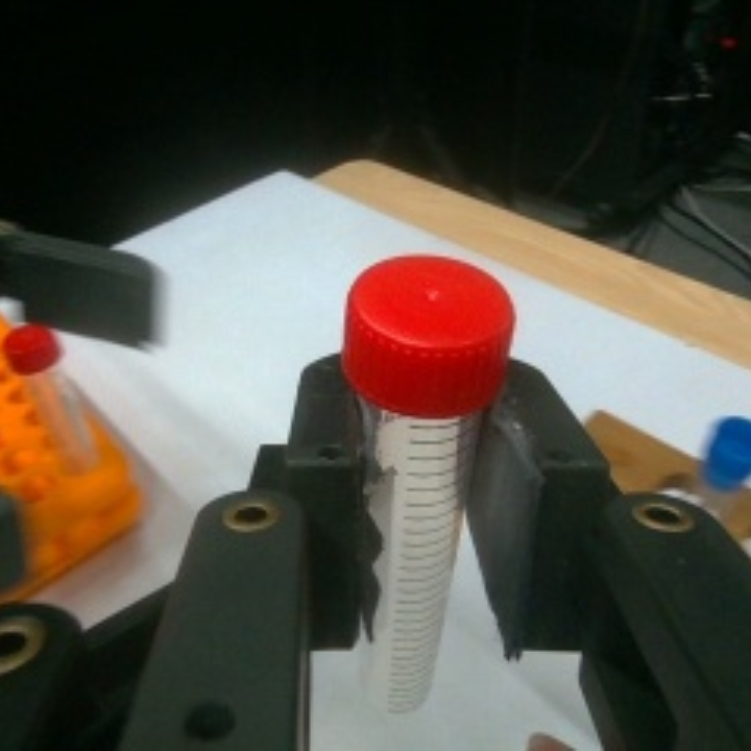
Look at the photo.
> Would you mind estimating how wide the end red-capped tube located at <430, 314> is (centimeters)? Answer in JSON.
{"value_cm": 1.7}
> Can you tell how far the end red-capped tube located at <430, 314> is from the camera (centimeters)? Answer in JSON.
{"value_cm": 7.0}
